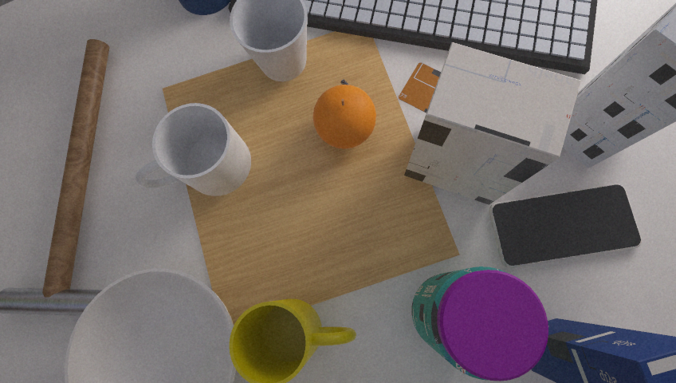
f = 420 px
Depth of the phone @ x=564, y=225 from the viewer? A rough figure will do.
44cm
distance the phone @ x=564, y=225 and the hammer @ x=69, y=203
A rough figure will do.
54cm
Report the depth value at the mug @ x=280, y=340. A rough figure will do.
43cm
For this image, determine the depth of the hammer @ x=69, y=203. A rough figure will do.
46cm
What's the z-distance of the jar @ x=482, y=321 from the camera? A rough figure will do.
28cm
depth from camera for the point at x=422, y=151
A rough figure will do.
37cm
